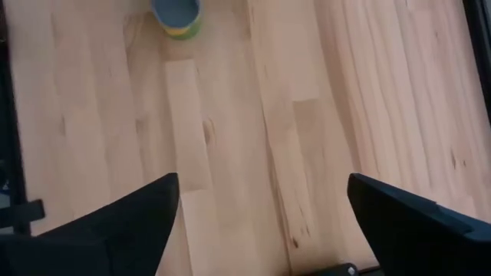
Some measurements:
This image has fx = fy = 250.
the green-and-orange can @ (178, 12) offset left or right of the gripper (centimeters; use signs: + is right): -10.3
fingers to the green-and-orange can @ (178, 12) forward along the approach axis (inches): 11.7
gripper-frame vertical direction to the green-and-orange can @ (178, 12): up
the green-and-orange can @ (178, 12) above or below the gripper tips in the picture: above
